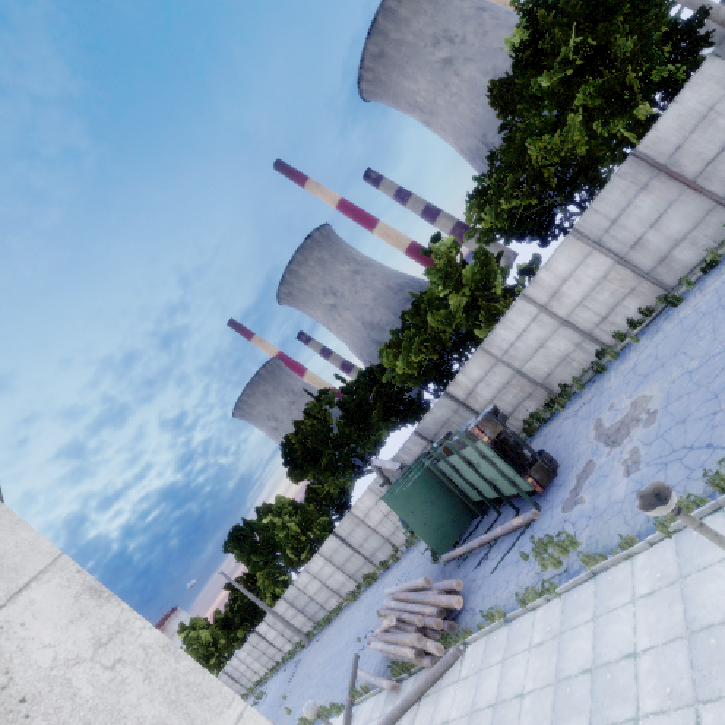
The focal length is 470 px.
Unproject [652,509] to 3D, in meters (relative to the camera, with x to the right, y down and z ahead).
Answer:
(2.48, 1.26, 4.15)

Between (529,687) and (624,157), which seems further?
(624,157)

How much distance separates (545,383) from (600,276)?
4.71 m

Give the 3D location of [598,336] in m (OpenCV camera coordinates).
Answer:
(8.52, -0.92, 17.45)

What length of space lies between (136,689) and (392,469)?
2181cm

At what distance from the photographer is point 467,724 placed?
10.8 m

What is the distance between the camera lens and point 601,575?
9.89 meters

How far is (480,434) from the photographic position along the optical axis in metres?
14.8

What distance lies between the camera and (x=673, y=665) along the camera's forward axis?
7.11 m

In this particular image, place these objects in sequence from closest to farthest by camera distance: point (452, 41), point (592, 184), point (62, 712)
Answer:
1. point (62, 712)
2. point (592, 184)
3. point (452, 41)

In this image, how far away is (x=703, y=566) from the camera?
7.75 m

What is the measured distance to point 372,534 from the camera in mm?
28781

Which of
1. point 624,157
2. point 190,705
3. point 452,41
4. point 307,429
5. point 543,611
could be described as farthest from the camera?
point 452,41

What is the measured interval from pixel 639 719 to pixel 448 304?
675 inches

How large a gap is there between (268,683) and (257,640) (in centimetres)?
376

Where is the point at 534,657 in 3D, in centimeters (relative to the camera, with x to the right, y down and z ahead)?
(364, 628, 1015)

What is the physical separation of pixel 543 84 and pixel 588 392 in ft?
35.3

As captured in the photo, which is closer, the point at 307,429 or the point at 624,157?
the point at 624,157

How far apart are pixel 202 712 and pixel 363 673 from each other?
1931 centimetres

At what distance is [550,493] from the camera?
14480 mm

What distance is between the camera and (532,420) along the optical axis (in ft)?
66.3

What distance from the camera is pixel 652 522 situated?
8.81m

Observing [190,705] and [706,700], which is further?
[706,700]
